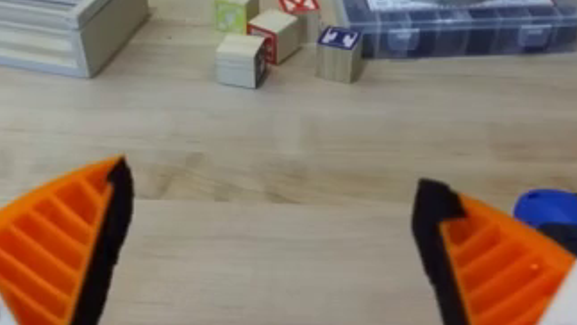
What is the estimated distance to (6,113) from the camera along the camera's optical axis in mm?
465

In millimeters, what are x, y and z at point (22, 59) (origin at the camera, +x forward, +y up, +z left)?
(503, 81, 208)

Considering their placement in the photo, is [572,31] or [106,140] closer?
[106,140]

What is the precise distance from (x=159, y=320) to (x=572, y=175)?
27.2cm

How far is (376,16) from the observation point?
0.506 metres

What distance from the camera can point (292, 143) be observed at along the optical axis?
44.3 centimetres

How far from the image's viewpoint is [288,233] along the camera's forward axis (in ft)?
1.255

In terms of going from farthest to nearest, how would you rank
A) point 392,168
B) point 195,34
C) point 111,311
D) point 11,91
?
point 195,34 → point 11,91 → point 392,168 → point 111,311

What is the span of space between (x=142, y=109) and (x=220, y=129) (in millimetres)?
62

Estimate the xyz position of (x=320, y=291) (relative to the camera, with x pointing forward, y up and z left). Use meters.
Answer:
(0.351, -0.069, -0.017)

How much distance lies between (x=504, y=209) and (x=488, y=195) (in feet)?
0.046

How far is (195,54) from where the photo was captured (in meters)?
0.526

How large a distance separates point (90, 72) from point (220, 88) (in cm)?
10.2

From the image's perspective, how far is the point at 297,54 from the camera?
527mm

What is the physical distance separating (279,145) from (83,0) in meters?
0.188

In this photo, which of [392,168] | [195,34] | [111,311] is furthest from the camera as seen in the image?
[195,34]

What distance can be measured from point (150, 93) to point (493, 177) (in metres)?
0.249

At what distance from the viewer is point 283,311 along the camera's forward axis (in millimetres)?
341

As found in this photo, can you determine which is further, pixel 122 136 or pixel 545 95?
pixel 545 95

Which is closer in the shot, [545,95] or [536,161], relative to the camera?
[536,161]

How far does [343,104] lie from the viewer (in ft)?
1.565

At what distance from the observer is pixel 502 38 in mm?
518

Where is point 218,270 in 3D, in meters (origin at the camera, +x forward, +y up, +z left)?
(0.361, -0.060, 0.039)
